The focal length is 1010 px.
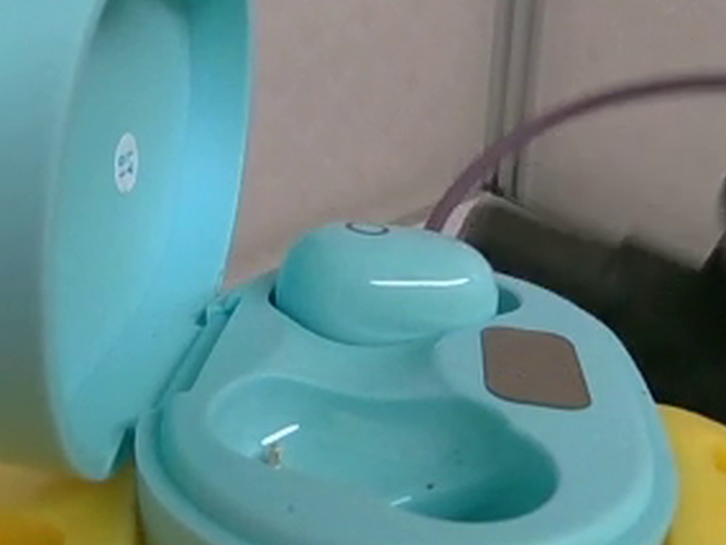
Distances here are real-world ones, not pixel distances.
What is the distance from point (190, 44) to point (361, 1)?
746mm

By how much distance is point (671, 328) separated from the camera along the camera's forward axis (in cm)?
28.3

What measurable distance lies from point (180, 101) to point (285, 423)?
0.038 m

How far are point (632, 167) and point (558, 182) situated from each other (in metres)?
0.092

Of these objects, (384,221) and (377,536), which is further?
(384,221)

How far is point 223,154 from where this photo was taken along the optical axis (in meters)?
0.105

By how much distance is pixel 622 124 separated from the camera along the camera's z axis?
3.041 ft

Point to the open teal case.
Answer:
[402, 513]

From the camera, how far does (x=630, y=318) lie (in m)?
0.284

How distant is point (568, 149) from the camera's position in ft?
3.224

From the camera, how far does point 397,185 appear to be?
0.956 meters

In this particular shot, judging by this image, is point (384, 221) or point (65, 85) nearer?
point (65, 85)

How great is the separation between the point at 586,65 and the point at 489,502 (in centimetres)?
91.0

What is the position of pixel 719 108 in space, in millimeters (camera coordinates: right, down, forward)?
(308, -141, 847)

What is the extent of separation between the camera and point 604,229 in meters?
0.983

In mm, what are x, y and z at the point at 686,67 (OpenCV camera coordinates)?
(283, -178, 855)

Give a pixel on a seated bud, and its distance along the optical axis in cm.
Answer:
[382, 290], 8.9 cm

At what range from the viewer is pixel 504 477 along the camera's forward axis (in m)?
0.072
